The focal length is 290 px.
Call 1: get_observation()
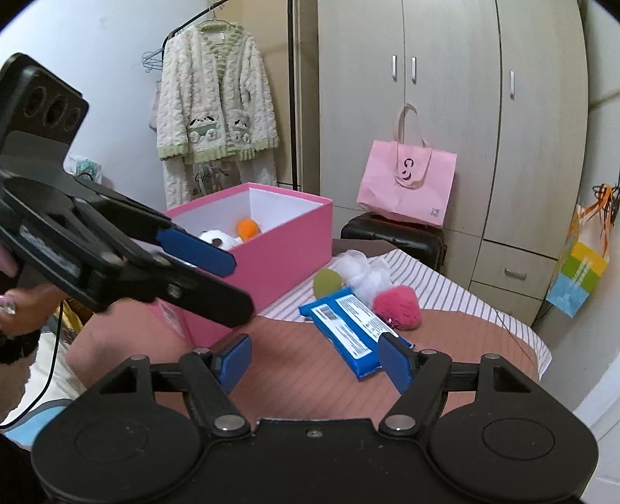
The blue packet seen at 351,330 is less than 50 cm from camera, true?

Yes

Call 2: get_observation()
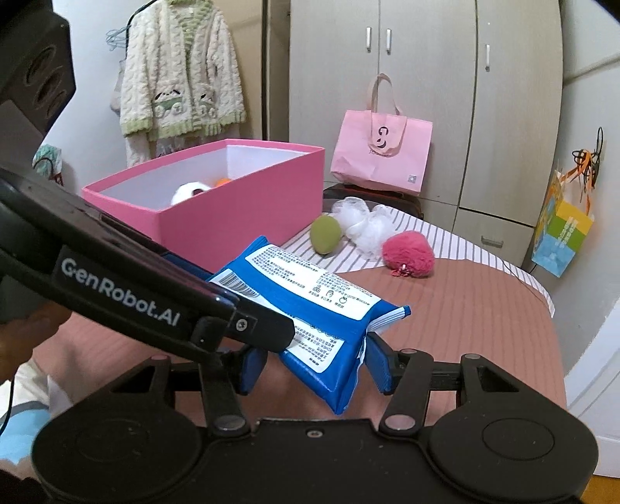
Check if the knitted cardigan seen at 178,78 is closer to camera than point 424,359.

No

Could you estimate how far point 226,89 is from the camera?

101.5 cm

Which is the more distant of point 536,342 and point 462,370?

Point 536,342

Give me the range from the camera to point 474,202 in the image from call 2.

94.6 cm

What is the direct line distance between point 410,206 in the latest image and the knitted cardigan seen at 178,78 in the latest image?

99.6 cm

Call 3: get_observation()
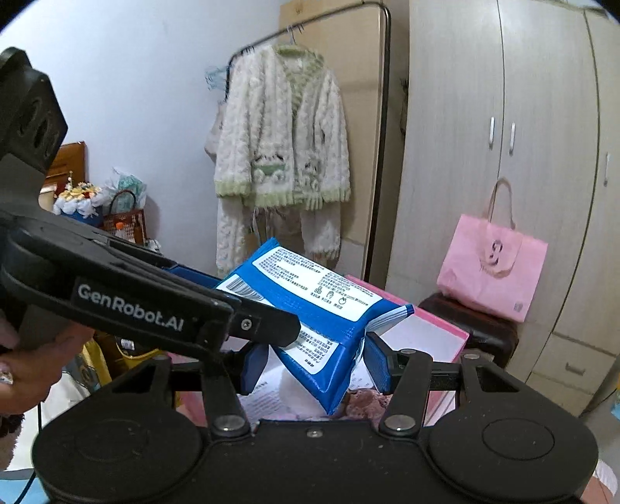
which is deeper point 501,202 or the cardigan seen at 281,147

The cardigan seen at 281,147

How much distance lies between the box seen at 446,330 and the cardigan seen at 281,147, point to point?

86.4 cm

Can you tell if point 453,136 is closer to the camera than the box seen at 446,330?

No

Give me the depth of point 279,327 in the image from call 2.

11.7 cm

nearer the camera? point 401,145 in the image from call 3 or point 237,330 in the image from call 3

Point 237,330 in the image from call 3

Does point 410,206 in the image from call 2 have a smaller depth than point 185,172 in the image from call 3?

Yes

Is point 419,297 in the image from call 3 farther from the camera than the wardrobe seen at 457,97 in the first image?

Yes

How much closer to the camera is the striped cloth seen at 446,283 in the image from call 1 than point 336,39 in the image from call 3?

60.0 cm

